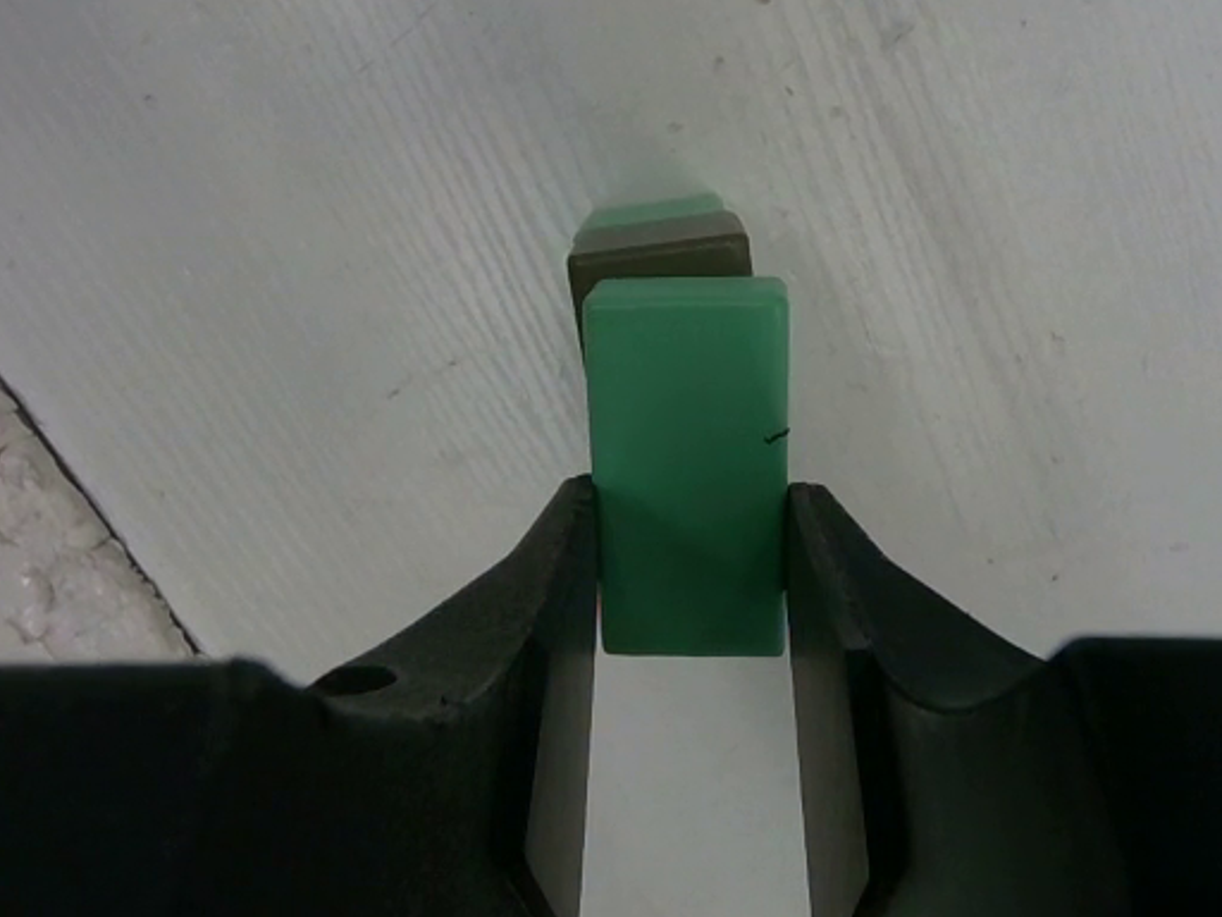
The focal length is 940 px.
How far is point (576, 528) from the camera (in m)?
0.118
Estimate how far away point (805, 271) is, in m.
0.207
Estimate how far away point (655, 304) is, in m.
0.133
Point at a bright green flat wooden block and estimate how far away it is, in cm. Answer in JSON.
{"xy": [688, 388], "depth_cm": 13.6}
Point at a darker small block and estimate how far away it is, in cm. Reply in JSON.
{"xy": [655, 251], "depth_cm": 14.7}
